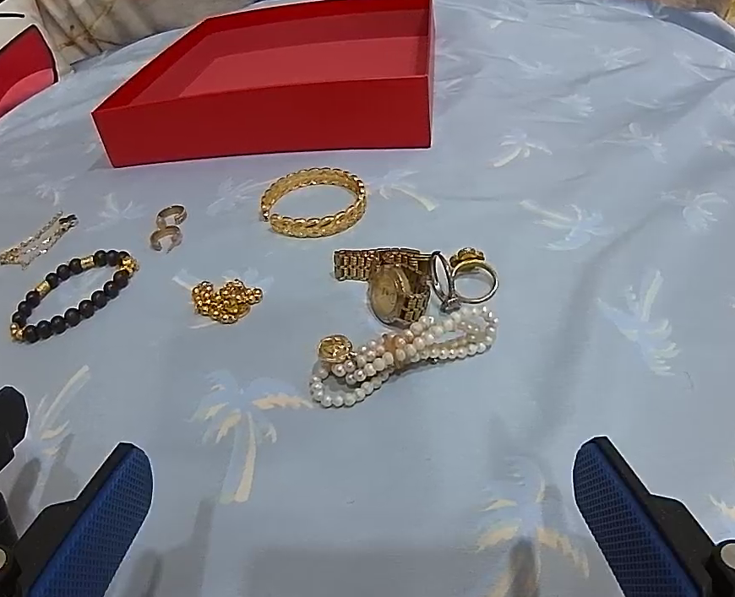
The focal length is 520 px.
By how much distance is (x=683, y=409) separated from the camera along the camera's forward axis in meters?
0.158

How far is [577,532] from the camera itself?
13.3 centimetres

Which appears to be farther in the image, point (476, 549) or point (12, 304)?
point (12, 304)

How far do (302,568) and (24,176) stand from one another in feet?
1.383

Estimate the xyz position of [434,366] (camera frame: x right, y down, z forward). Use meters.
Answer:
(0.024, 0.025, 0.188)

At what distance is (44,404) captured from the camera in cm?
18.7

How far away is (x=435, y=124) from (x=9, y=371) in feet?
1.001

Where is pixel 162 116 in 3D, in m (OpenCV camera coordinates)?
(-0.139, -0.125, 0.322)

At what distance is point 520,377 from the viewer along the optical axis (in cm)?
17.9

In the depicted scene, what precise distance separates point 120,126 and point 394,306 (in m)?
0.260

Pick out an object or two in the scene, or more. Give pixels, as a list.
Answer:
- pearl strand (404,357)

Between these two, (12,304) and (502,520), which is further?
(12,304)

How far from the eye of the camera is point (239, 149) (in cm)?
33.7

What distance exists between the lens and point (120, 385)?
192mm

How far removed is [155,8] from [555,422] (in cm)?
71.5

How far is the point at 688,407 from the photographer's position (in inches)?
6.23

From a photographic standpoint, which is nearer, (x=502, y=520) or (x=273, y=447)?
(x=502, y=520)

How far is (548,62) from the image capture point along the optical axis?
431 millimetres
